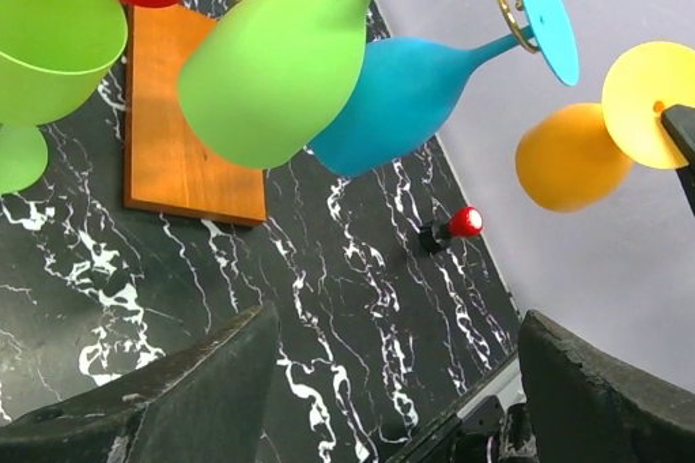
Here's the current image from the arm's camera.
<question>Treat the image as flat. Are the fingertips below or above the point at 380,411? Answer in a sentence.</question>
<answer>In the image, the fingertips are above the point at 380,411.</answer>
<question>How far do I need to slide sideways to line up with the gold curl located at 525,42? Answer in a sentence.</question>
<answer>My estimate is 65 mm right.</answer>
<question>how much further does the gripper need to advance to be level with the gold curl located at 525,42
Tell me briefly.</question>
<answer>182 mm from the fingertips.</answer>
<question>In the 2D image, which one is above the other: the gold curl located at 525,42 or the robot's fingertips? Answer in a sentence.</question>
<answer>In the 2D image, the gold curl located at 525,42 is above the robot's fingertips.</answer>
